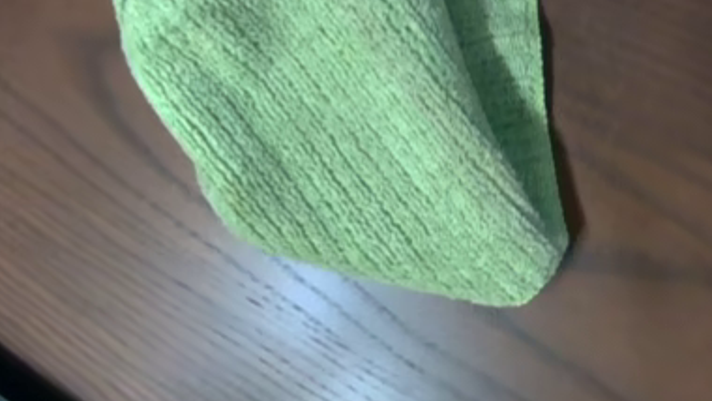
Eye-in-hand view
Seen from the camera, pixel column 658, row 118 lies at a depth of 200 millimetres.
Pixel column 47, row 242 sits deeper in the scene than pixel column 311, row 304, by 51 millimetres.
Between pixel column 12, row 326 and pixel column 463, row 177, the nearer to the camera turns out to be pixel column 463, row 177.
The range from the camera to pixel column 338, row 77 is 211 millimetres.
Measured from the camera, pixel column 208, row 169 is 222 millimetres away.
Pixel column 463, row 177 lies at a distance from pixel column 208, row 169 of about 92 millimetres.
